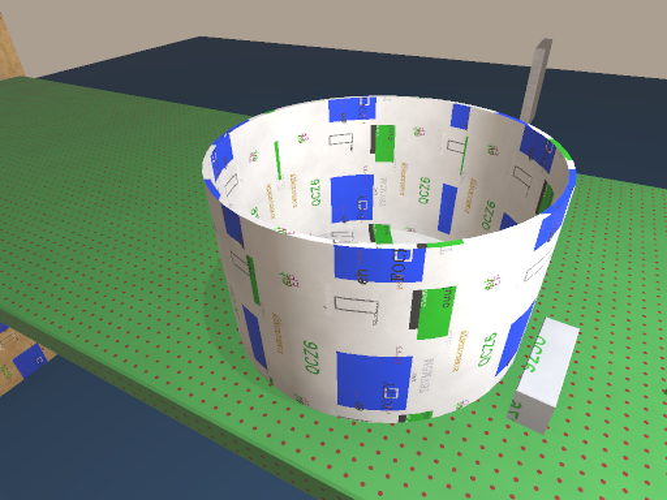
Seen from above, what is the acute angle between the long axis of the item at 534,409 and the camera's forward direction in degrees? About 34 degrees.
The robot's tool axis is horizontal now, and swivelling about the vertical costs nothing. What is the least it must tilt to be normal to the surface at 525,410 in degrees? About 0 degrees.
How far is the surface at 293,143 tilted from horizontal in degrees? About 89 degrees.
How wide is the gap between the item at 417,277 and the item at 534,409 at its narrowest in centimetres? About 0.9 centimetres.
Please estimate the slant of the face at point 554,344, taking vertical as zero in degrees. About 90 degrees.
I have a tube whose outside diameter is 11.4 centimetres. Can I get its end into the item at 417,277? Yes.
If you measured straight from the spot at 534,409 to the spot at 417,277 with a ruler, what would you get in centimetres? About 13.7 centimetres.
